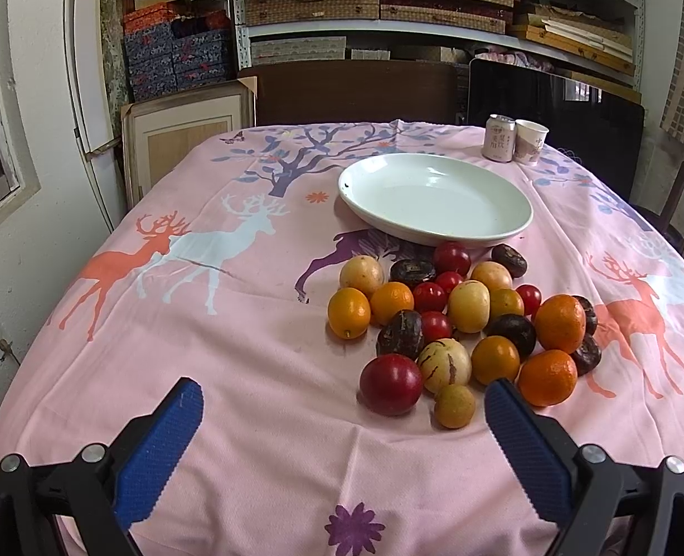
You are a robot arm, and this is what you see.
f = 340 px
(1) the depth at the pink deer-print tablecloth @ (235,354)? In inches, please. Tell me briefly.
Solution: Estimated at 10.2 inches.
(2) Please compare the spot at pixel (229,347) and the empty white ceramic plate @ (436,197) and say which is nearer to the camera. Tell me briefly.
Solution: The spot at pixel (229,347), by the look of it.
(3) What's the camera's distance to the spot at pixel (470,127)? In inches, please. Tell me briefly.
Solution: I'd estimate 31.3 inches.
